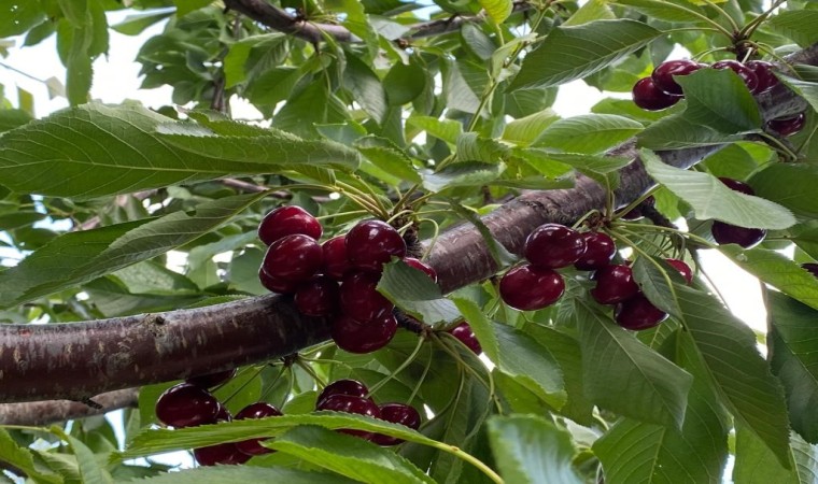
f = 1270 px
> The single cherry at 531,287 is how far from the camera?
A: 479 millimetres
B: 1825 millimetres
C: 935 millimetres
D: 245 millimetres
A
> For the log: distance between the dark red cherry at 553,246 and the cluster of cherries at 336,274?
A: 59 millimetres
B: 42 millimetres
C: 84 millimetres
C
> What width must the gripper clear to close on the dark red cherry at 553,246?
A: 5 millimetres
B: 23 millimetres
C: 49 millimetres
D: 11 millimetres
B
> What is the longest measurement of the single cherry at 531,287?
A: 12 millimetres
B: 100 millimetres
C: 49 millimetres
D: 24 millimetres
D
